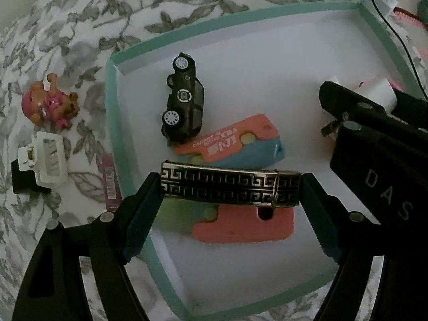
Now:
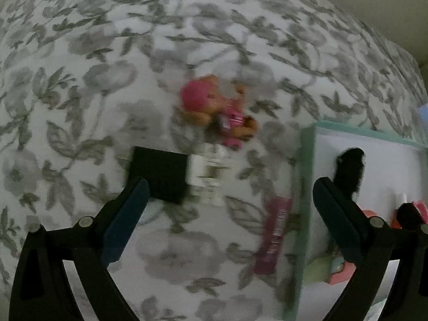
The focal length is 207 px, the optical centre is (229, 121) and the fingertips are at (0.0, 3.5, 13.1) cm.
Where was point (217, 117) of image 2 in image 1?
[42, 110]
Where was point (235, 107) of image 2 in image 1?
[49, 95]
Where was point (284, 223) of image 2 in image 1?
[114, 182]
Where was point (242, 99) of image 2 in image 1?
[52, 85]
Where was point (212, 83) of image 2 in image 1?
[35, 87]
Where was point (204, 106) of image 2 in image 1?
[33, 108]
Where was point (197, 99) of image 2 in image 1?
[27, 106]
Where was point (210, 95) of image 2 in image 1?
[31, 98]
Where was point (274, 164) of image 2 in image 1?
[100, 123]
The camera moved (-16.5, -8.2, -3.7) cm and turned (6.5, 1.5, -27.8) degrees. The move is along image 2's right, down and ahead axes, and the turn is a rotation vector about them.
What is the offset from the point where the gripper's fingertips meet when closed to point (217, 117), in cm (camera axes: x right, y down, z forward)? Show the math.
Match in image 1: (42, 110)
Lens distortion: too large to triangulate
Depth ~ 18.6 cm
Right of the camera = (x - centre x) * depth / focal length = (217 - 229) * 18.6 / 207 = -1.1 cm
Down from the camera = (y - centre y) * depth / focal length = (117 - 121) * 18.6 / 207 = -0.4 cm
From the fingertips = (right, down, depth) - fingertips = (-1.1, -0.4, 18.6) - (0.0, 3.5, 13.1) = (-1.1, -3.9, 5.5) cm
Would the fingertips close on that exact spot? no
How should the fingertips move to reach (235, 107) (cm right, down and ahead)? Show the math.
Match in image 1: (49, 95)
Lens distortion: too large to triangulate
Depth ~ 19.1 cm
Right of the camera = (x - centre x) * depth / focal length = (235 - 229) * 19.1 / 207 = 0.6 cm
Down from the camera = (y - centre y) * depth / focal length = (107 - 121) * 19.1 / 207 = -1.3 cm
From the fingertips = (right, down, depth) - fingertips = (0.6, -1.3, 19.1) - (0.0, 3.5, 13.1) = (0.6, -4.8, 6.0) cm
Would the fingertips close on that exact spot? no
